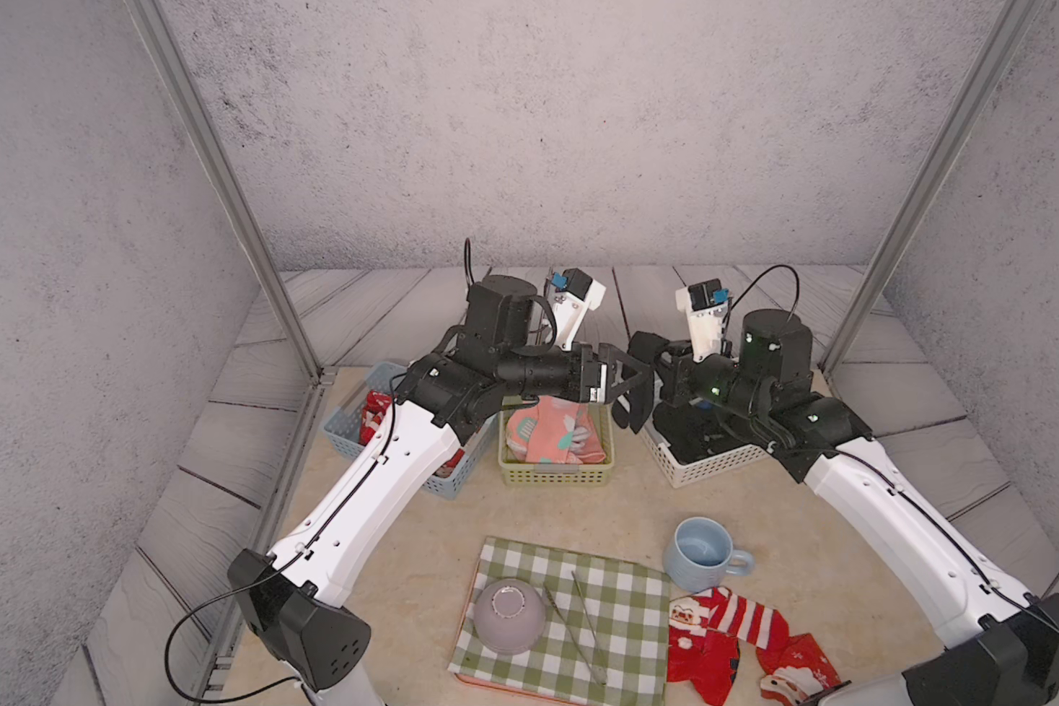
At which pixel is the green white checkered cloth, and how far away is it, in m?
(604, 643), 0.841 m
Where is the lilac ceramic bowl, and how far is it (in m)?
(510, 613), 0.810 m
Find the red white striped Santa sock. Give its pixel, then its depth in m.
(729, 613), 0.869 m
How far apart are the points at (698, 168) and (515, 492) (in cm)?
66.1
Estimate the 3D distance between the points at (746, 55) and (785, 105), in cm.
10.8
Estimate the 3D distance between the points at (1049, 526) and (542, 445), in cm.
74.8
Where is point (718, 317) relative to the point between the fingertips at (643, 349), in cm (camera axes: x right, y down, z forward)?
6.7, -2.6, -11.1
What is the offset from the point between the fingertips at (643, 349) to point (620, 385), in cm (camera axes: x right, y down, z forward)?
-5.1, 5.4, -13.4
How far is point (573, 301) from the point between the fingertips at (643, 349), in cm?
17.5
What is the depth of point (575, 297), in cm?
60.3
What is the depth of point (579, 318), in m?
0.609
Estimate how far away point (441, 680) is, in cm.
81.7
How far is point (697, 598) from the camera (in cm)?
87.2
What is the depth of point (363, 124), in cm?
87.8
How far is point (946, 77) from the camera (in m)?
0.829
